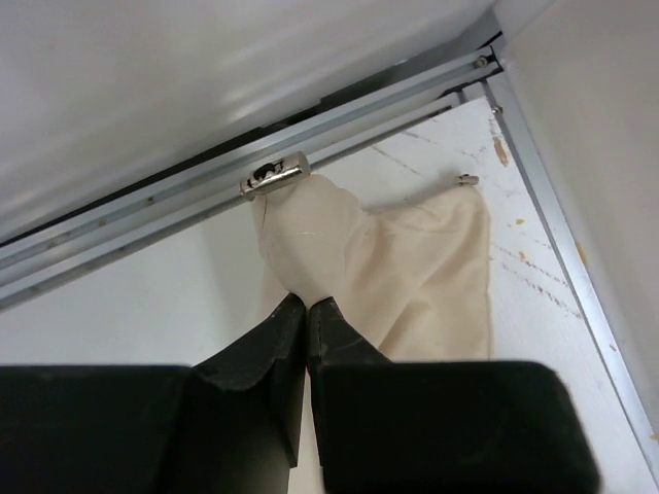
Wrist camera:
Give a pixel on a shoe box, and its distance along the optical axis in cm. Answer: I can't tell, because I don't see any shoe box.
is there a metal rail here Answer: yes
Looking at this photo, what's the depth of the spot at x=421, y=161? Roughly is fine. Answer in a sentence. Answer: From the viewpoint of this photo, the spot at x=421, y=161 is 39 cm away.
